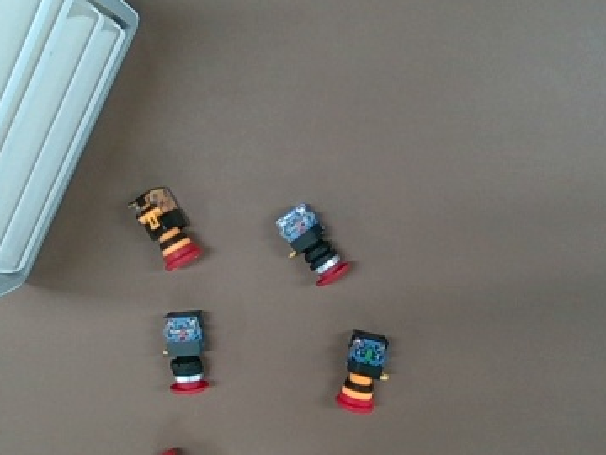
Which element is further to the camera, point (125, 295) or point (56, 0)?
point (125, 295)

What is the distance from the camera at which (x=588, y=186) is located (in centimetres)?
63.7

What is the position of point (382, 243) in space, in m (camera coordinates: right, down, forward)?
(0.078, 0.016, 0.643)

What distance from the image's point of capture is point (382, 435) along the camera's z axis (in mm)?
663

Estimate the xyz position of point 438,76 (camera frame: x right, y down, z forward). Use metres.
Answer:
(0.128, -0.142, 0.626)

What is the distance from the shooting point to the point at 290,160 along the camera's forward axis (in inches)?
24.98

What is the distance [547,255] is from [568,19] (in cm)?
22.2

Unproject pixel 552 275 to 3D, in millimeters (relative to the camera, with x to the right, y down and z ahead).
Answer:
(246, 48, 646)

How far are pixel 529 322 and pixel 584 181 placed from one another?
148 millimetres

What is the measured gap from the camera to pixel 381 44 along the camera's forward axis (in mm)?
623

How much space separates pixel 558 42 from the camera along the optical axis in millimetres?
623

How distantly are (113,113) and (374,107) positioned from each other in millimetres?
250

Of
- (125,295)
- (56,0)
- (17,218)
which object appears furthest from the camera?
(125,295)

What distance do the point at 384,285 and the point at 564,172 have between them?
204 mm

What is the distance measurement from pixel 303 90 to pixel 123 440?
0.400m

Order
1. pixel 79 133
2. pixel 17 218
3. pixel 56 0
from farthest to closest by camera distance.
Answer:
pixel 79 133 > pixel 17 218 > pixel 56 0

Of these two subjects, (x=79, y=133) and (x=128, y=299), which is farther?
(x=128, y=299)

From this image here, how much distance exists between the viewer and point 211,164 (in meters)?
0.635

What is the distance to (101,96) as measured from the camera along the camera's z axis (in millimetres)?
616

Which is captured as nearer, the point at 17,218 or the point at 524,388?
the point at 17,218

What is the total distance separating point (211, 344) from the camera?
0.654 metres

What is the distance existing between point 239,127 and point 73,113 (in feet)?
0.501

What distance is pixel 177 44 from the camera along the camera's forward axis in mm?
623
